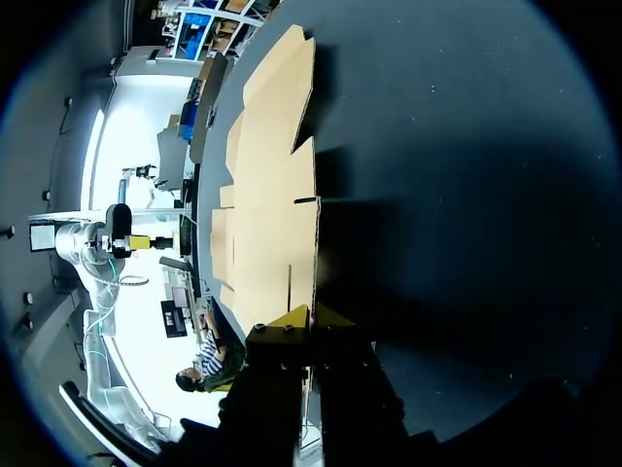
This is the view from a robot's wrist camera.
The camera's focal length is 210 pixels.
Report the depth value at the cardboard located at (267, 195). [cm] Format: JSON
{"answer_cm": 18.5}
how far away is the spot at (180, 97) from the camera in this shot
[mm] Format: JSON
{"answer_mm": 2298}
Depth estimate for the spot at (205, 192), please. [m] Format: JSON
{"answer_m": 0.577}
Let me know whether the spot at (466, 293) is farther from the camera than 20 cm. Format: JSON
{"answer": false}
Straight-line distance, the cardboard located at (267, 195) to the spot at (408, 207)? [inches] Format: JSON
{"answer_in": 5.2}
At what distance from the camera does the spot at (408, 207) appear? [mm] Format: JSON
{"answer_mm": 92}
